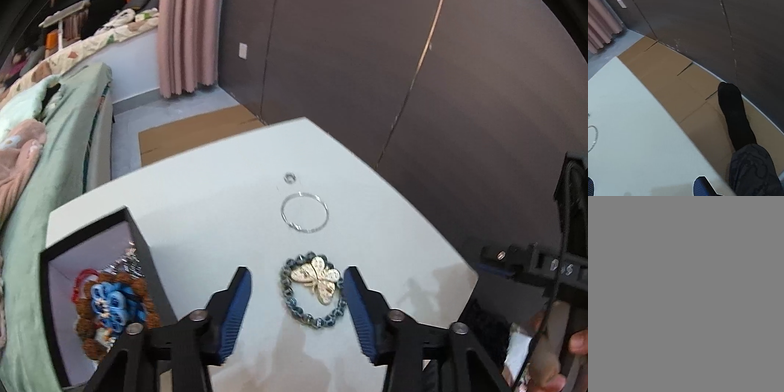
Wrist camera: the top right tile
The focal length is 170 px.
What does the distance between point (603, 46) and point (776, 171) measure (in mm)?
1666

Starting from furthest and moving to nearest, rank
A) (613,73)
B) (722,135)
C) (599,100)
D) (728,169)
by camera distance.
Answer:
(722,135)
(728,169)
(613,73)
(599,100)

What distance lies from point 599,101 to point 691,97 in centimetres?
55.4

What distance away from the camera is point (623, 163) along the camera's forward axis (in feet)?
0.578

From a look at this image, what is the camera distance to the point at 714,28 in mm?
572

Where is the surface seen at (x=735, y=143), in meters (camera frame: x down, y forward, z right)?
(0.140, 0.515, 0.168)

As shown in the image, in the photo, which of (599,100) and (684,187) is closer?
(684,187)

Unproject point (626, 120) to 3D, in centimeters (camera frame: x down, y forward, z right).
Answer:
(3.0, 21.8, -8.2)

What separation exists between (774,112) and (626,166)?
1.863 ft

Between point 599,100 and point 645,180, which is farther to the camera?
point 599,100

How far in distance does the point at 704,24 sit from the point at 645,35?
87.3cm

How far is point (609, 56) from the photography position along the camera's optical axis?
138.6 centimetres

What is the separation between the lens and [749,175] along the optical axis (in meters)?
0.335

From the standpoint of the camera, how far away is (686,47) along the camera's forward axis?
90.2 centimetres

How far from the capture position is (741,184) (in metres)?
0.336

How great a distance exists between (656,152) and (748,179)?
26.7cm

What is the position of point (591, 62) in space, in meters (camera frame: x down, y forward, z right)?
(-0.416, 1.483, -0.925)

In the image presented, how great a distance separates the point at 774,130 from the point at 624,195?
60.0cm

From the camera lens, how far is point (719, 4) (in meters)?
0.456

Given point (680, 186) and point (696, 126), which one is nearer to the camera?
point (680, 186)

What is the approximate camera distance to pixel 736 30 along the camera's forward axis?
488 mm

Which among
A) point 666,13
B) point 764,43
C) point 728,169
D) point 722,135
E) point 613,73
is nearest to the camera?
point 613,73

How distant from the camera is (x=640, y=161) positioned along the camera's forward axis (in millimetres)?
171
